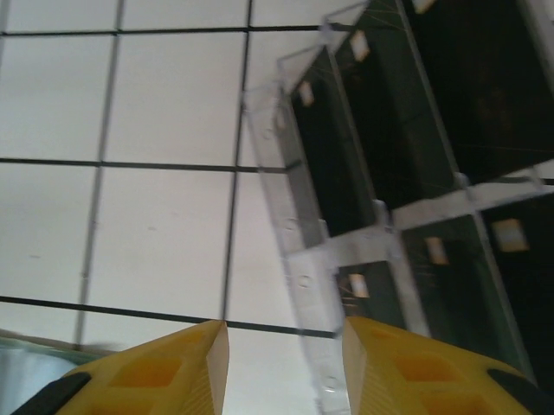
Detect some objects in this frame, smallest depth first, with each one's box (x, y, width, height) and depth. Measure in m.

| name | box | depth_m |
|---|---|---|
| black rectangular panel | [483, 195, 71, 200] | 0.113 |
| black rectangular panel | [403, 0, 151, 183] | 0.115 |
| black rectangular panel | [403, 216, 118, 151] | 0.133 |
| black rectangular panel | [335, 0, 119, 208] | 0.142 |
| black rectangular panel | [291, 48, 84, 188] | 0.167 |

